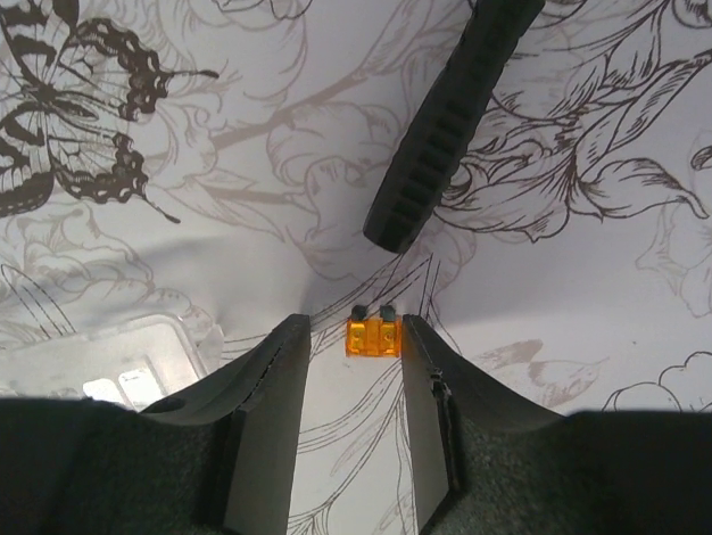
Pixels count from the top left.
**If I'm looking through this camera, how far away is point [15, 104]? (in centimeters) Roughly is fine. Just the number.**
13

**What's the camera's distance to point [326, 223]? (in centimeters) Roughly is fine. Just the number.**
14

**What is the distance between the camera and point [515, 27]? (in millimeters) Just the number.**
107

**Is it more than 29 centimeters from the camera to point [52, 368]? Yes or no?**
no

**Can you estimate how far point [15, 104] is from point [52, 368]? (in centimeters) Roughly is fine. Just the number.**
9

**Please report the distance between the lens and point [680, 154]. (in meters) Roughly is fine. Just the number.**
0.13

